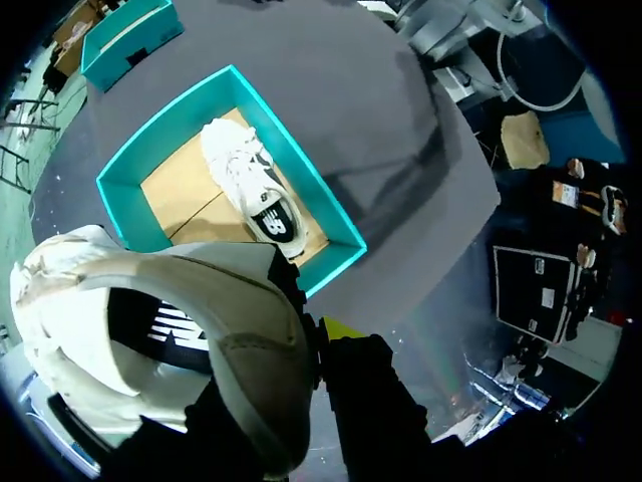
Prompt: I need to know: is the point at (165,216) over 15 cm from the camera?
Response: yes

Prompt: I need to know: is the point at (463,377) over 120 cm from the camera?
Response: yes

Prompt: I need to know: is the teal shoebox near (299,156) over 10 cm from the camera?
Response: yes

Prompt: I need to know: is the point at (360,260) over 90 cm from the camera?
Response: no

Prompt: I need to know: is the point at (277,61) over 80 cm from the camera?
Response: no

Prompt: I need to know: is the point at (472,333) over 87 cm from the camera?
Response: yes

